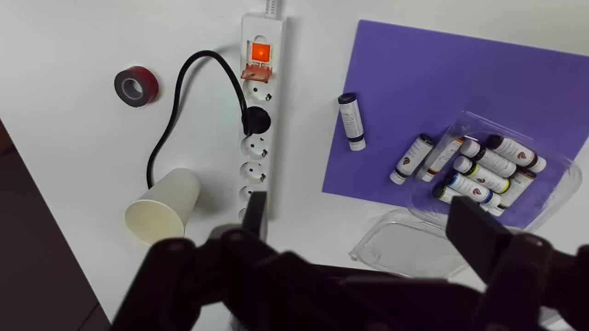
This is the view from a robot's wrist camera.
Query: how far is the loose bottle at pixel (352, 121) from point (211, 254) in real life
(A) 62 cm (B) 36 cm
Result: B
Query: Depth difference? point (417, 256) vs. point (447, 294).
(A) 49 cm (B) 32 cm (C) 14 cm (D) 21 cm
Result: A
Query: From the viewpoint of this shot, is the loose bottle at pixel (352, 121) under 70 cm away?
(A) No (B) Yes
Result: B
